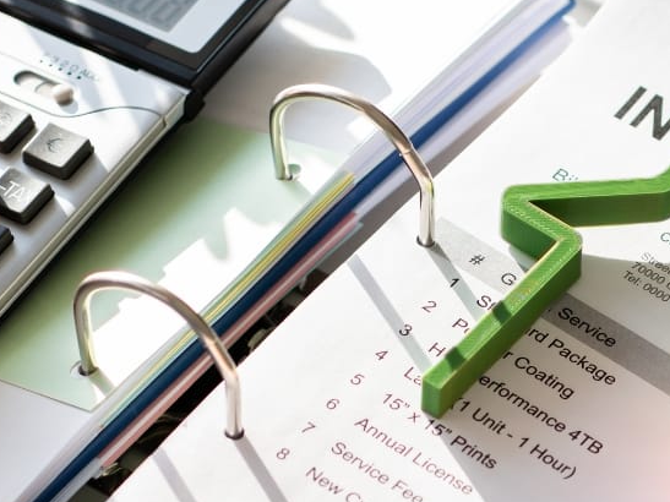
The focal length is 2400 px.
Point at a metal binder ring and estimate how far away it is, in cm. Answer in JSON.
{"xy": [172, 304], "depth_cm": 64.2}
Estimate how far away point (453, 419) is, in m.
0.664
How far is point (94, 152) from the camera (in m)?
0.723
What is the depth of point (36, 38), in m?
0.755
